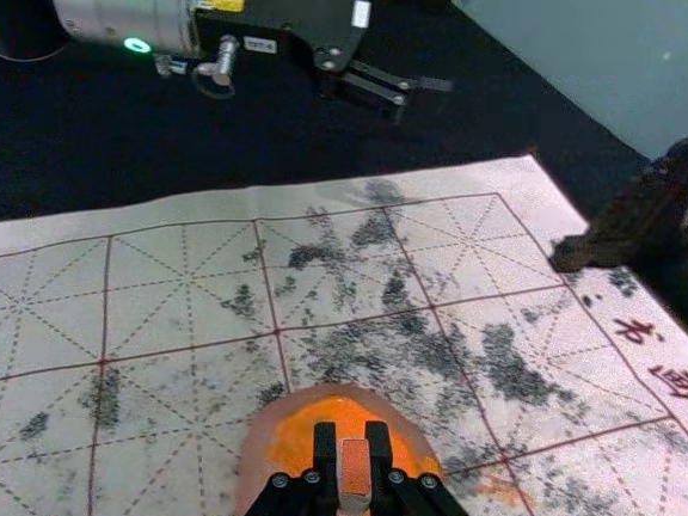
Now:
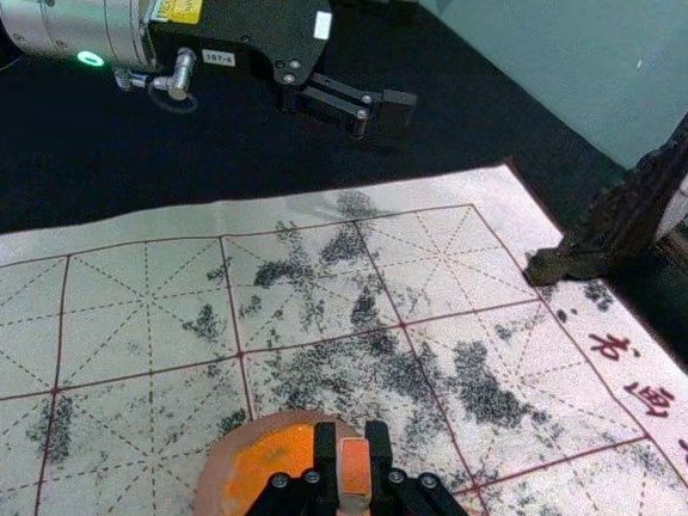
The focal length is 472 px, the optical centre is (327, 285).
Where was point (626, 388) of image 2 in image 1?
[650, 371]
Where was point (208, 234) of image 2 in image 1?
[243, 218]
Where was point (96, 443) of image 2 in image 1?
[143, 411]
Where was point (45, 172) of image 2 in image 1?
[84, 157]
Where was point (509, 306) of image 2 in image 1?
[535, 291]
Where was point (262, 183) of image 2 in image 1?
[292, 170]
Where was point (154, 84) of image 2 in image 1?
[199, 70]
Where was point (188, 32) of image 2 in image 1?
[232, 20]
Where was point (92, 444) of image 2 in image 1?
[140, 412]
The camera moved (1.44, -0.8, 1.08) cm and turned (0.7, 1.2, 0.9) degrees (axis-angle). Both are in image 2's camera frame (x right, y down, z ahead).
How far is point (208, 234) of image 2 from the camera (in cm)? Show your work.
Match in image 1: (243, 218)
Lens distortion: small
With the camera's turn undone = (243, 218) rotated by (-0.7, -1.2, -0.9) degrees = (232, 225)
Shift in x = 232 - 208 = 24 px
Pixels from centre = 232 - 327 = -95 px
Depth = (focal length * move right - pixels from centre * move ahead) / shift = (472 * 1.44 - (-95) * 1.08) / 24 = (679.68 - (-102.6)) / 24 = 782.28 / 24 = 32.6 cm
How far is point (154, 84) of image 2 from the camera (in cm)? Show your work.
Match in image 1: (199, 70)
Lens distortion: small
With the camera's turn undone = (199, 70) rotated by (-0.7, -1.2, -0.9) degrees = (186, 78)
Shift in x = 186 - 154 = 32 px
Pixels from centre = 186 - 327 = -141 px
Depth = (focal length * move right - pixels from centre * move ahead) / shift = (472 * 1.44 - (-141) * 1.08) / 32 = (679.68 - (-152.28)) / 32 = 831.96 / 32 = 26.0 cm
